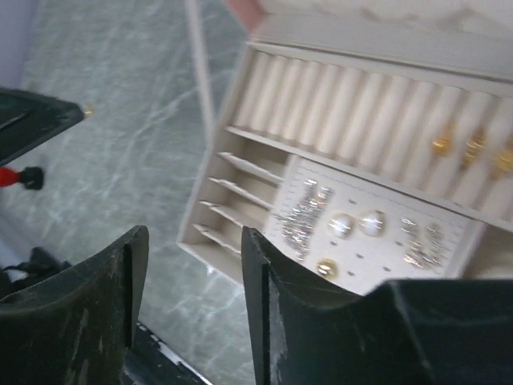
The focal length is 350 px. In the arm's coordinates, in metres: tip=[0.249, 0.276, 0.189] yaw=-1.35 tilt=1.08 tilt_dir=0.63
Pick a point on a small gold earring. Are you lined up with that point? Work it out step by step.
Small gold earring: at (441, 144)
Spot straight below the gripper: (293, 228)
Error right in the image ≈ 0.084 m
Error up in the image ≈ 0.047 m
Image right, in the arm's axes = (cos(yaw), sin(yaw)) = (cos(-1.35), sin(-1.35)) = (0.219, -0.976)
Image up, in the arm's axes = (-sin(yaw), cos(yaw)) = (0.976, 0.219)
Move = error right · image right + error up · image up = 0.084 · (0.219, -0.976) + 0.047 · (0.976, 0.219) = (0.064, -0.072) m
Goal = tip + move = (0.249, 0.276) + (0.064, -0.072) = (0.313, 0.204) m
Distance to move = √(0.064² + (-0.072)²) = 0.096 m
Lined up (within 0.02 m)? 0.096 ≥ 0.02, so no
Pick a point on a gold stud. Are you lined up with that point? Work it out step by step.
Gold stud: at (325, 266)
Spot straight below the gripper: (293, 228)
Error right in the image ≈ 0.021 m
Error up in the image ≈ -0.023 m
Image right, in the arm's axes = (cos(yaw), sin(yaw)) = (cos(-1.35), sin(-1.35)) = (0.219, -0.976)
Image up, in the arm's axes = (-sin(yaw), cos(yaw)) = (0.976, 0.219)
Move = error right · image right + error up · image up = 0.021 · (0.219, -0.976) + (-0.023) · (0.976, 0.219) = (-0.018, -0.026) m
Goal = tip + move = (0.249, 0.276) + (-0.018, -0.026) = (0.231, 0.250) m
Distance to move = √((-0.018)² + (-0.026)²) = 0.032 m
Lined up (within 0.02 m)? 0.032 ≥ 0.02, so no
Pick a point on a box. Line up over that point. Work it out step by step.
Box: at (387, 107)
Spot straight below the gripper: (293, 228)
Error right in the image ≈ 0.057 m
Error up in the image ≈ 0.073 m
Image right, in the arm's axes = (cos(yaw), sin(yaw)) = (cos(-1.35), sin(-1.35)) = (0.219, -0.976)
Image up, in the arm's axes = (-sin(yaw), cos(yaw)) = (0.976, 0.219)
Move = error right · image right + error up · image up = 0.057 · (0.219, -0.976) + 0.073 · (0.976, 0.219) = (0.084, -0.040) m
Goal = tip + move = (0.249, 0.276) + (0.084, -0.040) = (0.333, 0.236) m
Distance to move = √(0.084² + (-0.040)²) = 0.093 m
Lined up before the move (within 0.02 m)? 0.093 ≥ 0.02, so no
